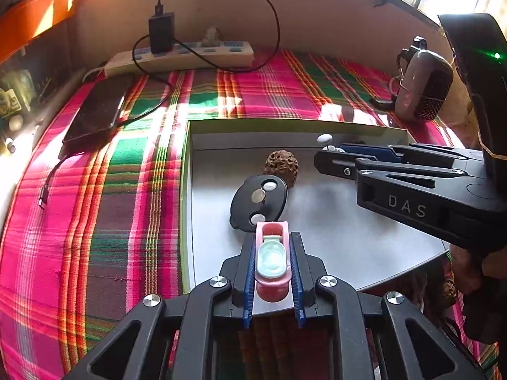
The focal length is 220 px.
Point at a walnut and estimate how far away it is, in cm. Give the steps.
Position in the image: (282, 164)
Edge pixels: (267, 157), (297, 174)
Size in pixels = √((297 − 267)² + (174 − 157)²) = 34 px
Physical size ≈ 2.6 cm
Depth = focal length × physical size ÷ size in pixels = 220 × 2.6 ÷ 34 = 16.8 cm
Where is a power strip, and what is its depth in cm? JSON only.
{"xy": [230, 53], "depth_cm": 29.6}
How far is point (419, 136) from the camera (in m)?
0.296
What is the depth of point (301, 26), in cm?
37.7
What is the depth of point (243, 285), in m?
0.078
